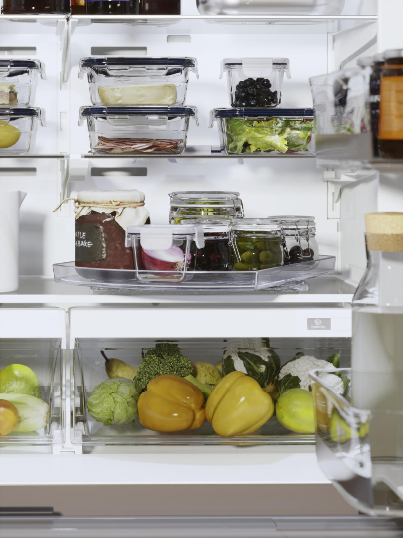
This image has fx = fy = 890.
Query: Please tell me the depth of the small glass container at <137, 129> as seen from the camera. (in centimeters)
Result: approximately 135.2 centimeters
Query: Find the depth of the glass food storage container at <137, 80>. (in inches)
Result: approximately 53.2 inches
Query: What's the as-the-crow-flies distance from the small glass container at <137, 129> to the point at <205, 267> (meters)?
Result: approximately 0.240 meters
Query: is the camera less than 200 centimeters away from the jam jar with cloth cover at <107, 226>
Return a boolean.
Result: true
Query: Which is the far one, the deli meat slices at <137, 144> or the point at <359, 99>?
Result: the deli meat slices at <137, 144>
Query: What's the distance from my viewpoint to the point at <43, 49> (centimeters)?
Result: approximately 155.2 centimeters
